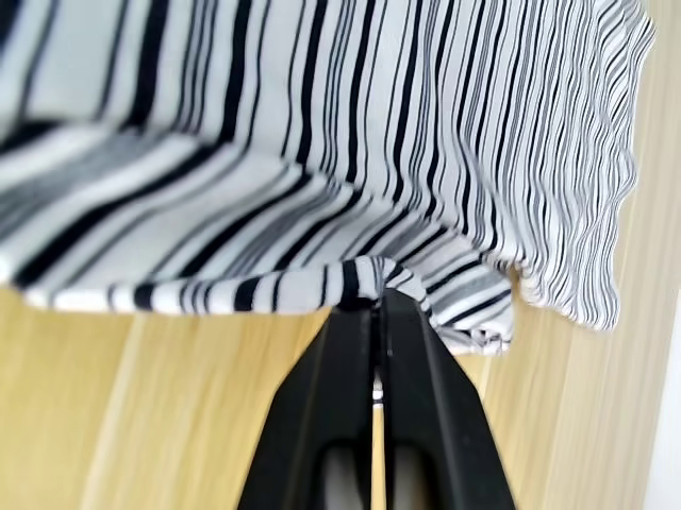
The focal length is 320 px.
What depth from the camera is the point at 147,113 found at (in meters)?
0.09

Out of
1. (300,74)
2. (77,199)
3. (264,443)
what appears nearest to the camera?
(264,443)

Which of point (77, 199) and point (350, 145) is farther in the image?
point (350, 145)

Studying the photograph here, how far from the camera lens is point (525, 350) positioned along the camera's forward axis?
0.824 ft

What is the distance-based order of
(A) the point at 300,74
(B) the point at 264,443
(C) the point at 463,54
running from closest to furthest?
1. (B) the point at 264,443
2. (A) the point at 300,74
3. (C) the point at 463,54

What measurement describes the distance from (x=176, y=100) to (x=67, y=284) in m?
0.06

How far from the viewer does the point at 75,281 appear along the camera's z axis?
78 mm

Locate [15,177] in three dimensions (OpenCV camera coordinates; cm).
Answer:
(-7.5, -2.2, 7.2)

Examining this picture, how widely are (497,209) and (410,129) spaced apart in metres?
0.08

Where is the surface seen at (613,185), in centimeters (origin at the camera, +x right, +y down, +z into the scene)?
(25.1, -8.4, 30.5)

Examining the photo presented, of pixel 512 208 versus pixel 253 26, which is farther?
pixel 512 208

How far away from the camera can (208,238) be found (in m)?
0.10

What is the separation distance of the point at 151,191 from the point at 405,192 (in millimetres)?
94

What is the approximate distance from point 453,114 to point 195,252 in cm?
13.6

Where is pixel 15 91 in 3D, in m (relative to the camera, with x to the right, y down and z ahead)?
(-0.074, -0.040, 0.070)

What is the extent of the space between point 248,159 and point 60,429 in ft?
0.30

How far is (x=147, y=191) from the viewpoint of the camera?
0.09 metres

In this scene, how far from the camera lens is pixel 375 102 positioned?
0.426 ft

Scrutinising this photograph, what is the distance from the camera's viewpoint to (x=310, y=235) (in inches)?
4.49

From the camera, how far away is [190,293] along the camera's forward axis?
0.305ft

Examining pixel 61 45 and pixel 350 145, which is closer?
pixel 61 45

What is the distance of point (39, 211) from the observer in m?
0.07

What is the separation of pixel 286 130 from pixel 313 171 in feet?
0.05
